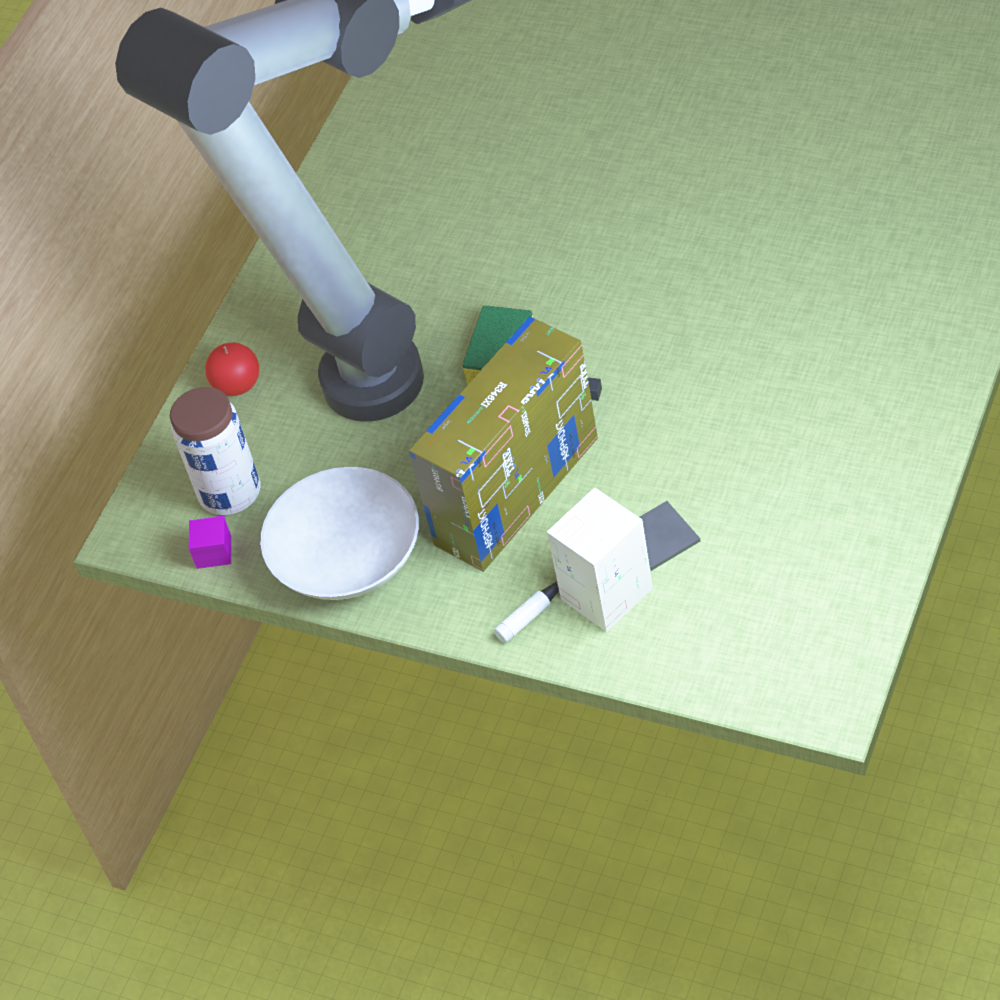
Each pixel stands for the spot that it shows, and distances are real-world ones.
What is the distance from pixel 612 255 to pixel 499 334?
0.191 meters

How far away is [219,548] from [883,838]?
43.96 inches

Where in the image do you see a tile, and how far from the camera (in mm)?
[666, 534], 2675 mm

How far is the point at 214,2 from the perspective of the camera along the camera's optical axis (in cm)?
317.0

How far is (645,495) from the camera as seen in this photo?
2718mm

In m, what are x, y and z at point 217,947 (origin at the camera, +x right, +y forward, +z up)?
(-0.381, 3.409, -0.604)

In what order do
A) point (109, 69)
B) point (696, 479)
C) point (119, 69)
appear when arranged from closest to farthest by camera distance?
1. point (119, 69)
2. point (696, 479)
3. point (109, 69)

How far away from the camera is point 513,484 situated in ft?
8.713

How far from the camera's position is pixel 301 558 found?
2722mm

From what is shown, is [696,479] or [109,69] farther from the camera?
[109,69]

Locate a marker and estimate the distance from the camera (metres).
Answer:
(526,613), 2.625 metres

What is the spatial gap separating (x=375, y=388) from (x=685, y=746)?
3.001 feet

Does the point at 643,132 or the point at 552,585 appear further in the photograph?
the point at 643,132

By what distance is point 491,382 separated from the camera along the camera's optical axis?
2.624m

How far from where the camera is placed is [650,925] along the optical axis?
3.339m

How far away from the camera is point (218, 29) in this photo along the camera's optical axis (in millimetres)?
2384

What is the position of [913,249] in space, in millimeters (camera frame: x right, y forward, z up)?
(471, 2875, 285)

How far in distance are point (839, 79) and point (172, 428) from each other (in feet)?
3.099

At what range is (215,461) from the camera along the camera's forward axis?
106.30 inches
